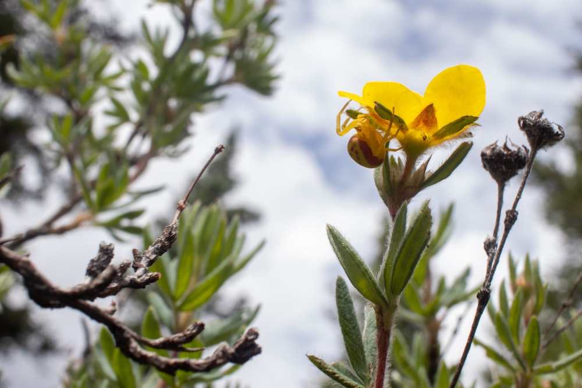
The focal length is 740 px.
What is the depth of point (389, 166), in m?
0.12
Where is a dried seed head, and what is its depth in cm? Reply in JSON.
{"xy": [503, 160], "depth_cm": 11.6}
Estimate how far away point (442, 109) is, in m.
0.12
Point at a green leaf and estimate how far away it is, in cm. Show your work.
Position in the image: (350, 330)
Endpoints: (337, 276), (364, 382)
Span in the image = √((364 - 337)² + (382 - 276)²) = 109 px
Real span ≈ 1.7 cm
Depth = focal length × real span / span in the image = 740 × 1.7 / 109 = 11.5 cm
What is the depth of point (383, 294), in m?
0.11
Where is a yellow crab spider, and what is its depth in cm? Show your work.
Position in the image: (365, 137)
Endpoints: (341, 108), (383, 160)
Span in the image = √((383 - 341)² + (160 - 108)²) = 67 px
Real span ≈ 1.1 cm
Depth = focal length × real span / span in the image = 740 × 1.1 / 67 = 12.1 cm
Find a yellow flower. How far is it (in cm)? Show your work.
Position in the image: (412, 114)
Endpoints: (339, 134), (483, 91)
Span in the image = √((483 - 339)² + (134 - 91)²) = 150 px
Real span ≈ 2.4 cm
Depth = focal length × real span / span in the image = 740 × 2.4 / 150 = 11.8 cm
